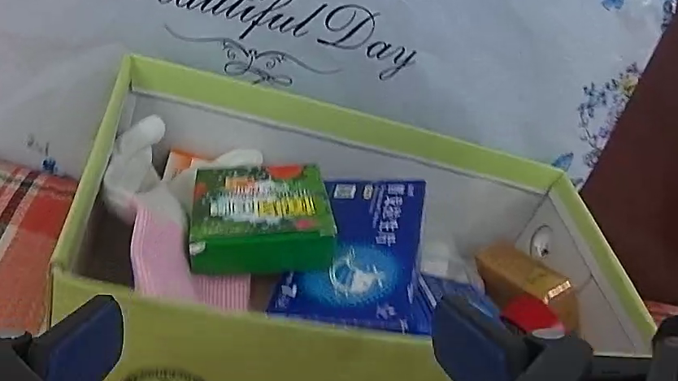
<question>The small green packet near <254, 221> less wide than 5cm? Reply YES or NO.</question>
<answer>NO</answer>
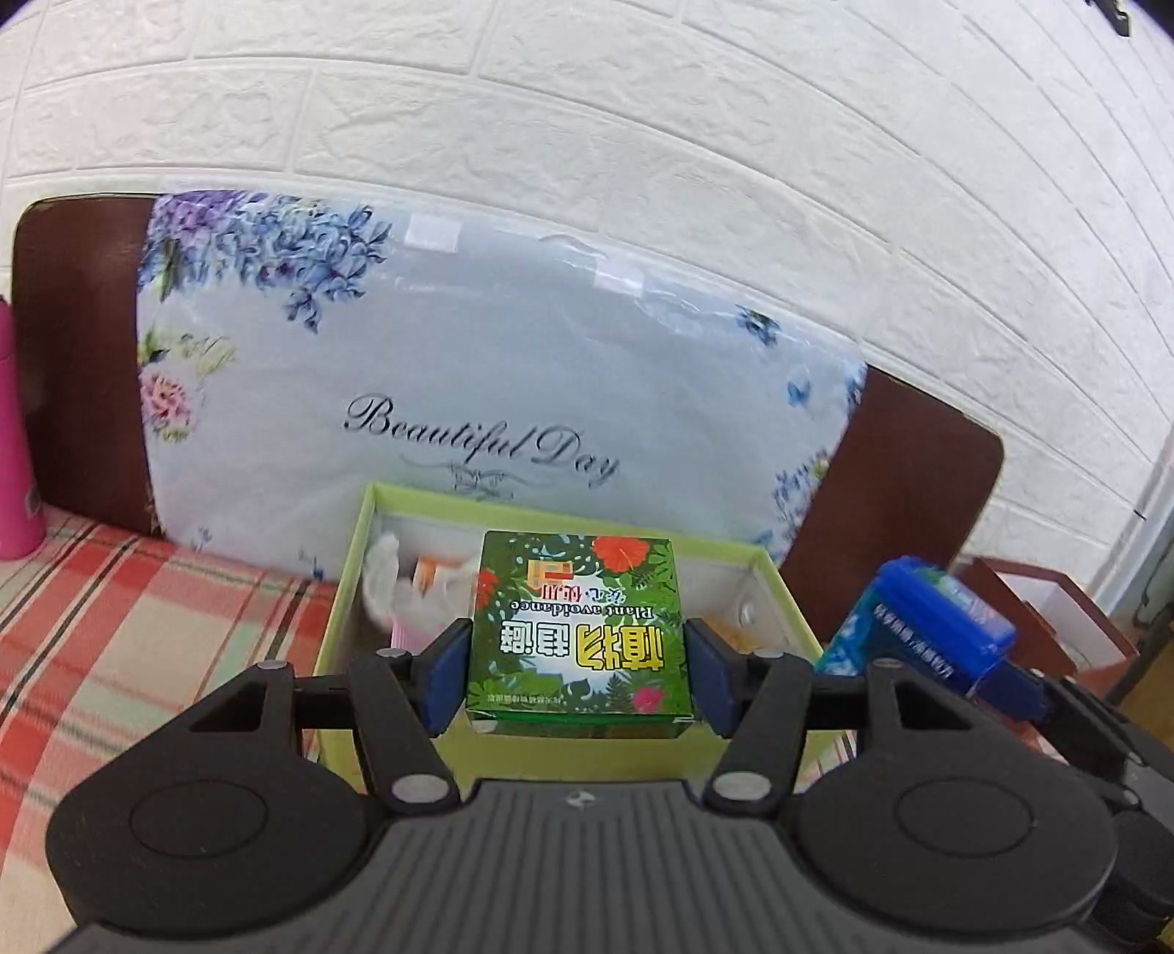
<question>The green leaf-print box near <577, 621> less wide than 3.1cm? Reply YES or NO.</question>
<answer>NO</answer>
